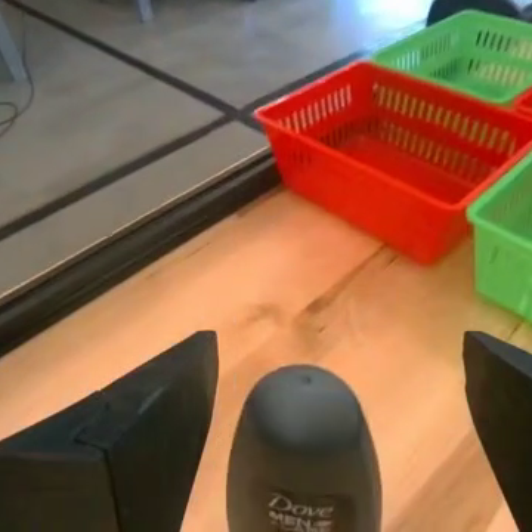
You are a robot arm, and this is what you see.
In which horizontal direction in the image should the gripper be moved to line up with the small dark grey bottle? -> Left
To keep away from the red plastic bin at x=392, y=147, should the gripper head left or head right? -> Left
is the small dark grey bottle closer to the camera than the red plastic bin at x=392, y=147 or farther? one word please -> Closer
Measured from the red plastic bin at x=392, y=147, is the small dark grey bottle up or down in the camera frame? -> Down
